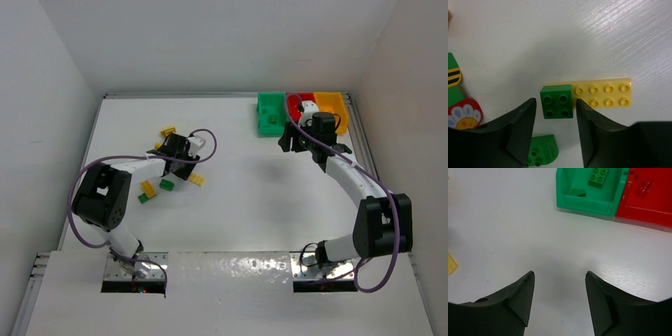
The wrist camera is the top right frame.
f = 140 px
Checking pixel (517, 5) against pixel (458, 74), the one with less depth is pixel (517, 5).
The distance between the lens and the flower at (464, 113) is 0.159 metres.
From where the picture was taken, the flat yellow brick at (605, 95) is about 0.151 metres away.
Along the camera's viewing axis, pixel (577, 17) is 0.139 metres out.
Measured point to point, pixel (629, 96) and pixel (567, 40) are 0.091 metres apart.
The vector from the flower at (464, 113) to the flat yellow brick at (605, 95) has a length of 0.165 metres.
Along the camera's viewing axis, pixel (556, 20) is 0.142 metres out.
